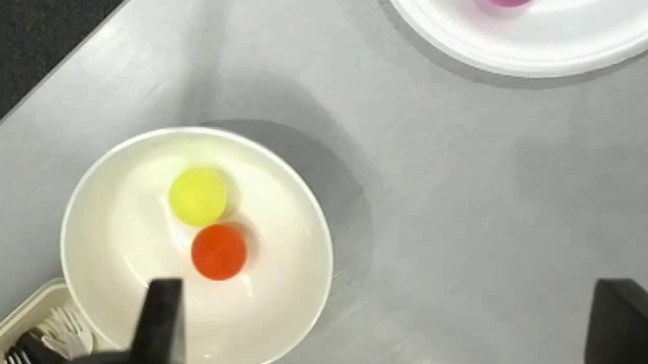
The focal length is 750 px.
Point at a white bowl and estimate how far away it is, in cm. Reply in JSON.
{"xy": [281, 302], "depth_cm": 51.9}
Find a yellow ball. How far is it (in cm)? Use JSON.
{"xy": [197, 195], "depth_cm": 49.9}
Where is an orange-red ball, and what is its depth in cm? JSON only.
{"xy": [218, 252], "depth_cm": 51.2}
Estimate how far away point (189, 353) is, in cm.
52.8
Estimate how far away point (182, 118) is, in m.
0.53
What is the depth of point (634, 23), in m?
0.45
